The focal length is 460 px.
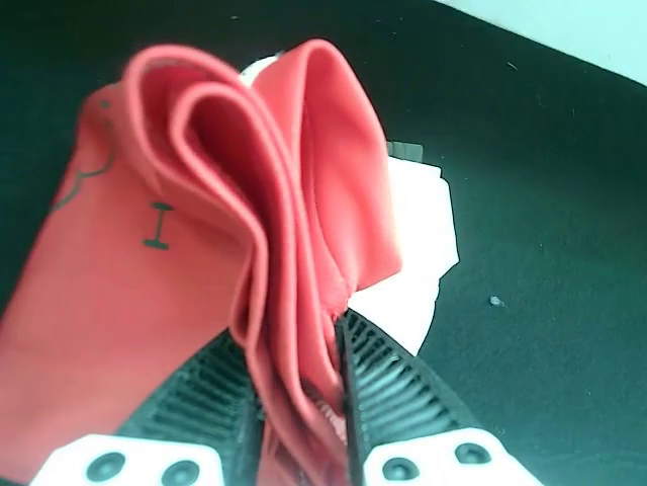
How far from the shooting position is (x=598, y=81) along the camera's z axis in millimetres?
386

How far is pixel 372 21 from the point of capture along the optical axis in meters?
0.317

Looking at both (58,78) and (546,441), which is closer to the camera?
(58,78)

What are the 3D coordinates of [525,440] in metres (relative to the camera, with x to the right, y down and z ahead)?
(0.139, 0.137, 0.309)

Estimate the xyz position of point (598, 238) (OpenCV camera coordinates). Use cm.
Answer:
(21.8, 0.2, 35.8)

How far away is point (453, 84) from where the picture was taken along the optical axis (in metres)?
0.333

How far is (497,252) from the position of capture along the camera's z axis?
12.76 inches

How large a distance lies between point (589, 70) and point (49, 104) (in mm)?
401

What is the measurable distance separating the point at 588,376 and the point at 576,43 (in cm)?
26.3

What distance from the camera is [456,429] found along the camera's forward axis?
83mm

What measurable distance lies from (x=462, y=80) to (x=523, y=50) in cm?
6.9

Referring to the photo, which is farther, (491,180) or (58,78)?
(491,180)

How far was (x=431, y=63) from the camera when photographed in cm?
32.9

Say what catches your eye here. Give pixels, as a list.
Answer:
- red shirt (201, 243)
- white shirt (420, 273)

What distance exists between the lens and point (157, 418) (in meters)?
0.085

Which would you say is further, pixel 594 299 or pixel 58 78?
pixel 594 299

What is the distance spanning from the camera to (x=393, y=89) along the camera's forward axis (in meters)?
0.315

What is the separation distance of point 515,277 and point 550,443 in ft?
0.379
